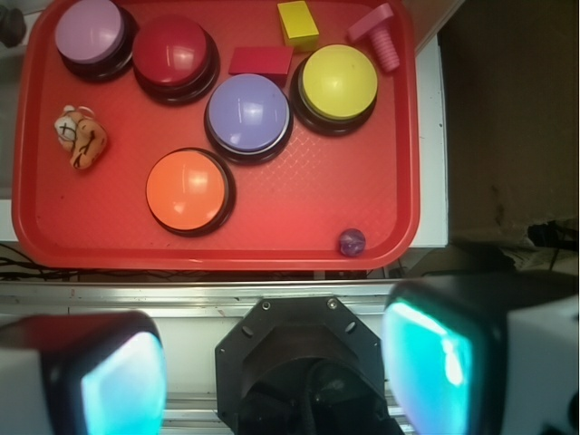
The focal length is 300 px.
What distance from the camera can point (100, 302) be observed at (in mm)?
286

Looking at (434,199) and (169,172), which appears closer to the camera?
(169,172)

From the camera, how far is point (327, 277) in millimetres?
300

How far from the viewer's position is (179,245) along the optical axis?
293mm

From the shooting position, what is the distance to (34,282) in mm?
287

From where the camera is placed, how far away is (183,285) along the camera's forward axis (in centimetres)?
28.5

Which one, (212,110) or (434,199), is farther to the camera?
(434,199)

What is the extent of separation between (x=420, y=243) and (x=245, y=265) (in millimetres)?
187

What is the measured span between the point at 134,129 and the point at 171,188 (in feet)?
0.284

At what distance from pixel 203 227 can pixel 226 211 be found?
2.5cm

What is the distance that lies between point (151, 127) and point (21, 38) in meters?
0.202

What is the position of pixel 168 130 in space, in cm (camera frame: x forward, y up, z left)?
(29.6, 9.2, 10.7)

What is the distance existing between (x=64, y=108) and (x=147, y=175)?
0.344 ft

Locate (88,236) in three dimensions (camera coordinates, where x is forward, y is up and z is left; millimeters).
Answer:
(290, -15, 186)

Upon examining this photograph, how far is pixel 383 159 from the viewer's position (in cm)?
30.4

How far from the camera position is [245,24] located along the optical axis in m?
0.305

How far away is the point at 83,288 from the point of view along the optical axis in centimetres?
28.6

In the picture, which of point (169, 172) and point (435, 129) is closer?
point (169, 172)

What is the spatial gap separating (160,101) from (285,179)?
14.7cm

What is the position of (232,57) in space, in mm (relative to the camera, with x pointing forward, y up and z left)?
(298, 167, 44)

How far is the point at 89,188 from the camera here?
291 millimetres
